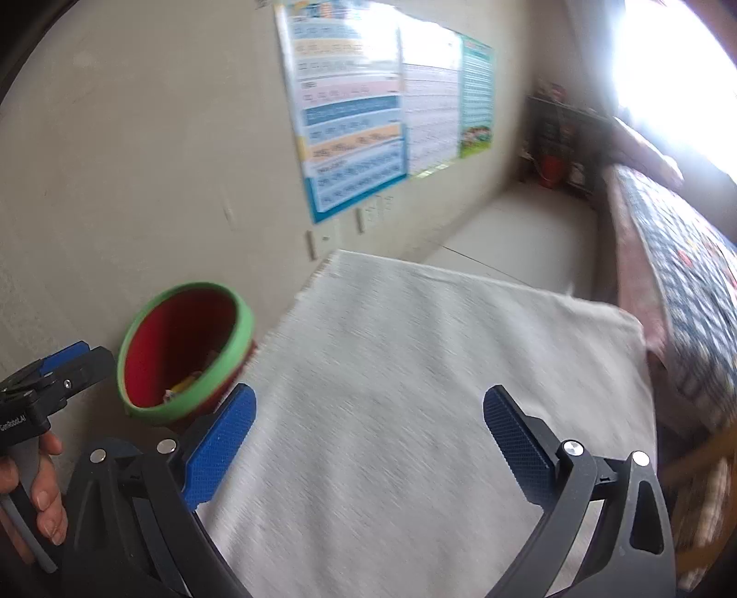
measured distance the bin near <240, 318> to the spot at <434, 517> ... 0.32 metres
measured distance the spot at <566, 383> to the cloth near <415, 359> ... 0.19 metres
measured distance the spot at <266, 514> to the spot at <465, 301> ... 0.35 metres
